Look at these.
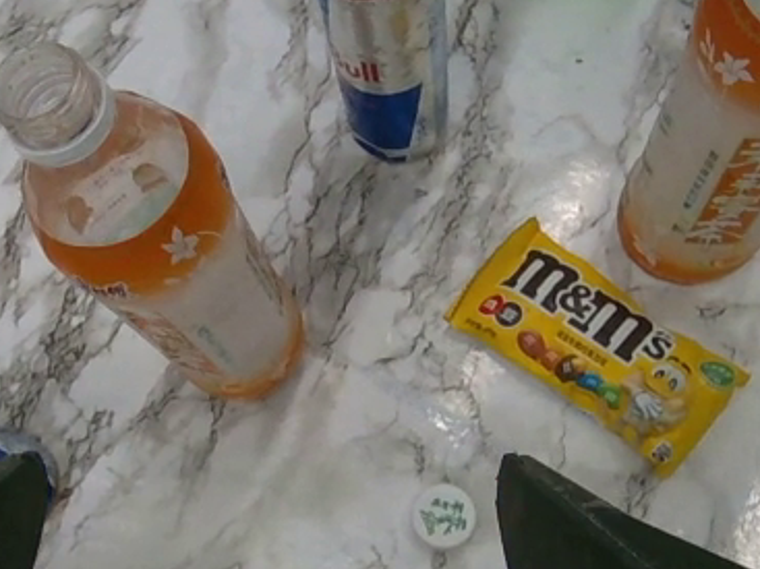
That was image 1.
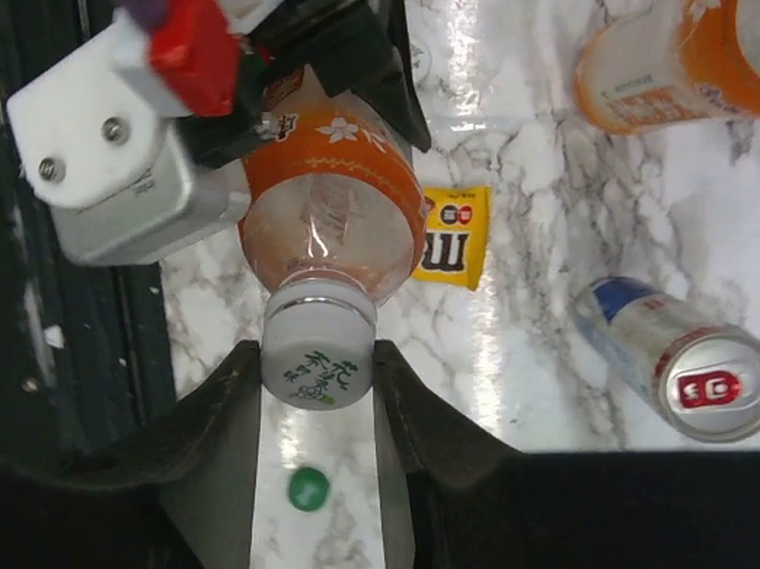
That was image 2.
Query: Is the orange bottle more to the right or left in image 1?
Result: Left
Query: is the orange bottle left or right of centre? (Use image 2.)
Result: Right
